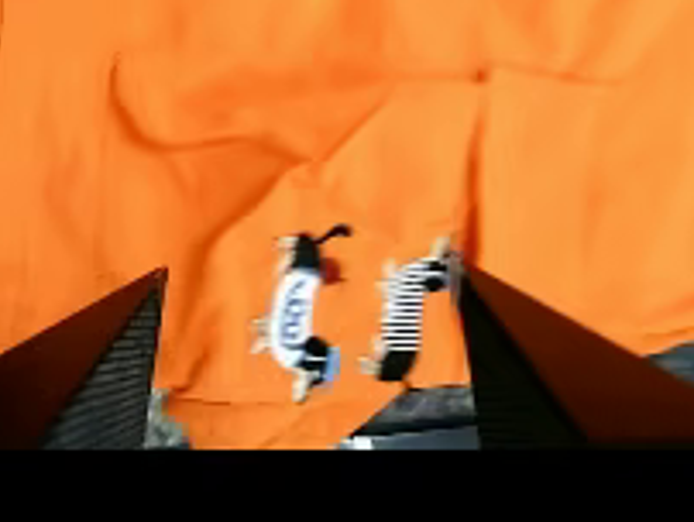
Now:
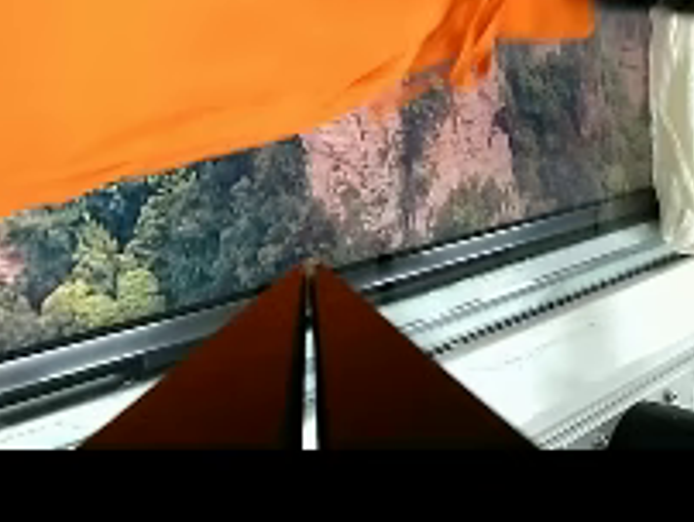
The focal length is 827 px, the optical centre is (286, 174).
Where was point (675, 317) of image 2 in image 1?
out of view
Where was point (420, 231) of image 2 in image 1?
out of view
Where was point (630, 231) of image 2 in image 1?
out of view
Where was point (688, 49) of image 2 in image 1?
out of view
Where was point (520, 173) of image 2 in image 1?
out of view
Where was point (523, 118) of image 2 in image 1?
out of view
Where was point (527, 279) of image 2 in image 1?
out of view
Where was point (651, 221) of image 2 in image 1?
out of view
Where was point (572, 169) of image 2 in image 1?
out of view
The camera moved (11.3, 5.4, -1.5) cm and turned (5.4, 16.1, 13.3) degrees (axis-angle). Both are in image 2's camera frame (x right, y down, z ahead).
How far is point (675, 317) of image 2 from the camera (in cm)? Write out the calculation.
Match in image 1: out of view, so can't triangulate
Depth ≈ 66.5 cm
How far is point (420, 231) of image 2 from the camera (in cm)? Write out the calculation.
Match in image 1: out of view, so can't triangulate
Depth ≈ 47.4 cm
